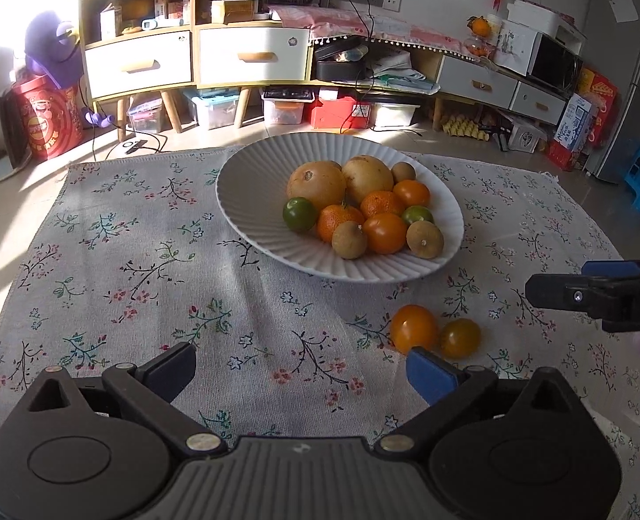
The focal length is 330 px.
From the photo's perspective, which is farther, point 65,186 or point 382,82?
point 382,82

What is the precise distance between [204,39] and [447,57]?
0.87 m

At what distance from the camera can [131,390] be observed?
0.235 feet

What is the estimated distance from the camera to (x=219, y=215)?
10.40 inches

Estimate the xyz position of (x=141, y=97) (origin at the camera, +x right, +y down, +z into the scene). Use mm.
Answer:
(-611, -576, 919)

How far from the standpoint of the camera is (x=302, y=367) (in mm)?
185

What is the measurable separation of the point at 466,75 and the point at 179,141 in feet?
3.70

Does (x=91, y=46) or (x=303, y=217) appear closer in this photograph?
(x=303, y=217)

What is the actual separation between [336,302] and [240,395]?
9.2 cm

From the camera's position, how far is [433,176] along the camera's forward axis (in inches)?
11.64

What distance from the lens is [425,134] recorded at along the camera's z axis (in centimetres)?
125.9

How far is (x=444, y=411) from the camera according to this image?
0.07 meters

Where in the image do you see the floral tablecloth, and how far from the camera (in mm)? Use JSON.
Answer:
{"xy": [143, 251], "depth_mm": 227}

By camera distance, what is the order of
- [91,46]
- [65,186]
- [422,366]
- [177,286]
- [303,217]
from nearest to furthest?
[422,366] < [177,286] < [303,217] < [65,186] < [91,46]

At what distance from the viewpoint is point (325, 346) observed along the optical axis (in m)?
0.20

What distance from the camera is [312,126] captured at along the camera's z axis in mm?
1142

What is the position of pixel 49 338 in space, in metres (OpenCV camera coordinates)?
(-0.179, 0.051, 0.158)

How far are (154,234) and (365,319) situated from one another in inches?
6.96
